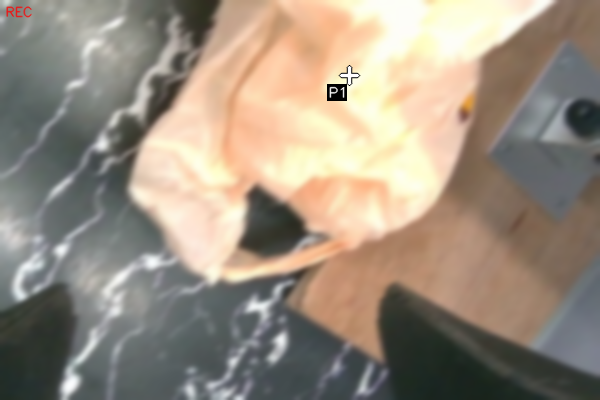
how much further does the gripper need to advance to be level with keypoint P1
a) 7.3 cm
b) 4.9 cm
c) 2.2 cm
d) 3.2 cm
a
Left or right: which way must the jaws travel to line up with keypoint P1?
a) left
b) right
b
